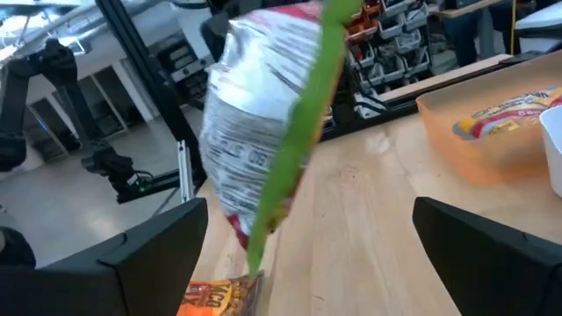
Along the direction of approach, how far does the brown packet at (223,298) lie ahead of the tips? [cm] ~14.2 cm
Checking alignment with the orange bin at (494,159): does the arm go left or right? right
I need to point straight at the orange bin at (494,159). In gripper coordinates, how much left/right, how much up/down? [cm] 22.6 cm right, then 5.5 cm down
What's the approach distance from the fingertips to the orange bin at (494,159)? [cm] ~19.9 cm
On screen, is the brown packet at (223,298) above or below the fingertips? below
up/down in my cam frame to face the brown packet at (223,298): down
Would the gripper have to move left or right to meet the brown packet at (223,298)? left
